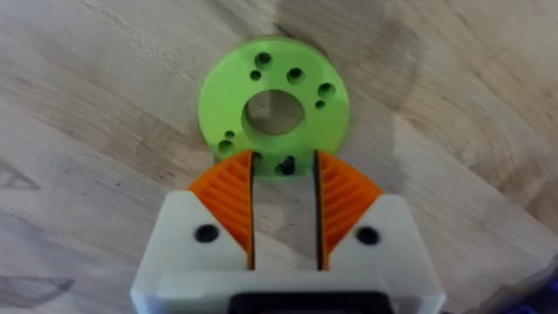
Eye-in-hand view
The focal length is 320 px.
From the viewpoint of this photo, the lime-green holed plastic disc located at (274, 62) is 17 centimetres away.
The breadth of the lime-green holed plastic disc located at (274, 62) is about 9 centimetres.
